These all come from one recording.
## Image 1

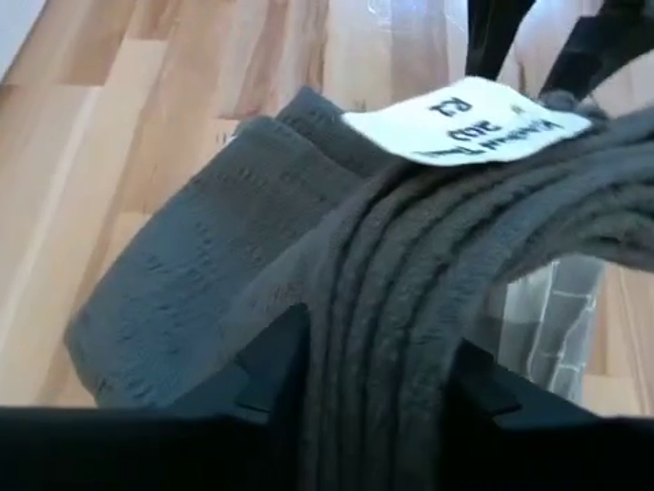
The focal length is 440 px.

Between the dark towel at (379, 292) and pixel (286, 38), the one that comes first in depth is the dark towel at (379, 292).
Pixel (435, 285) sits 9.0cm from the camera.
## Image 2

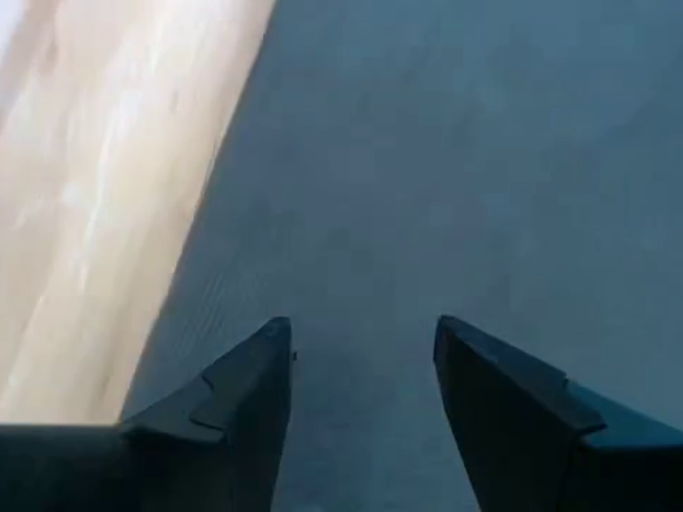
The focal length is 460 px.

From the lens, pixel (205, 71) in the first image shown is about 34.8cm away.
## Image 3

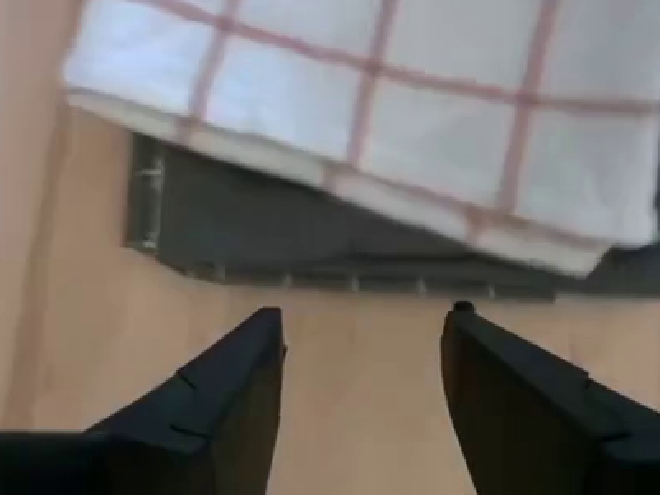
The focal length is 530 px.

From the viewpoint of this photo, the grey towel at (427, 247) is 23.3cm away.
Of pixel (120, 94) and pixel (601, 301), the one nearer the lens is pixel (120, 94).
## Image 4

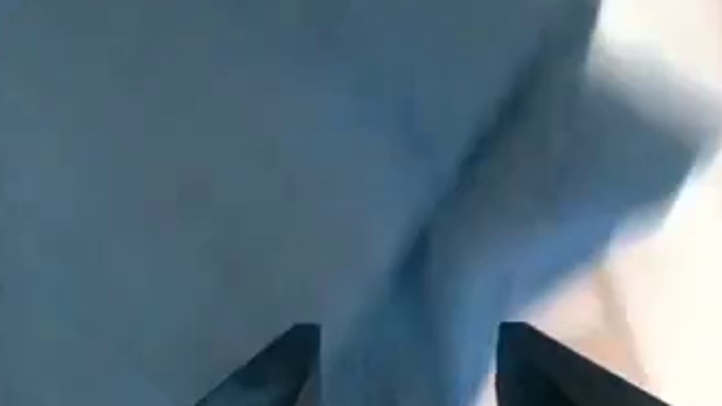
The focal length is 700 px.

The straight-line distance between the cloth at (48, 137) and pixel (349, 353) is 7.6cm.
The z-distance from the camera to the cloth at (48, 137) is 14.0cm.
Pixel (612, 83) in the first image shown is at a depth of 35.1cm.
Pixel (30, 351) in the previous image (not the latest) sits 26.4cm from the camera.
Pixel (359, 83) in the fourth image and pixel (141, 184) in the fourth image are 5.8cm apart.
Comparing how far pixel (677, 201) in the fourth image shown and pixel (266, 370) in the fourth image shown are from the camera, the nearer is pixel (266, 370) in the fourth image shown.
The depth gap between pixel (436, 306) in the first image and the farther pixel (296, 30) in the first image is 28.5cm.
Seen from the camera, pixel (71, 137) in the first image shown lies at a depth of 31.4cm.
